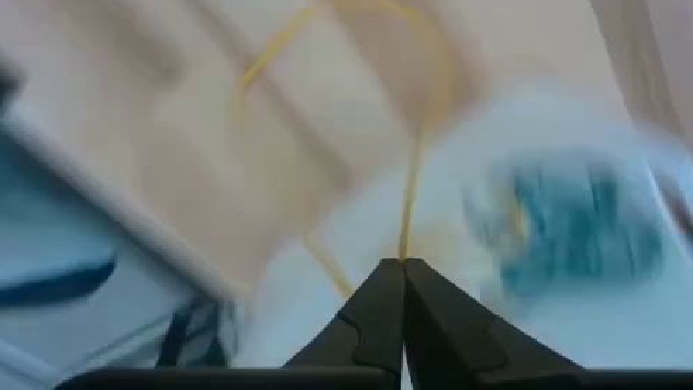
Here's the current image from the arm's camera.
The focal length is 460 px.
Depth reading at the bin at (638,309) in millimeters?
230 millimeters, roughly.
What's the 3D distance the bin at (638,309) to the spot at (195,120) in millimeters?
That's roughly 238 millimeters.
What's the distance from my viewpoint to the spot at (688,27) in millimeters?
190 millimeters.
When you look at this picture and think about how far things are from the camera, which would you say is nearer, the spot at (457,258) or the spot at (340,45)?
It looks like the spot at (340,45) is nearer.
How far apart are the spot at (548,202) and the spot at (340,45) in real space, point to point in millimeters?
About 132 millimeters.
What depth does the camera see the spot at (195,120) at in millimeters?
I'd say 206 millimeters.
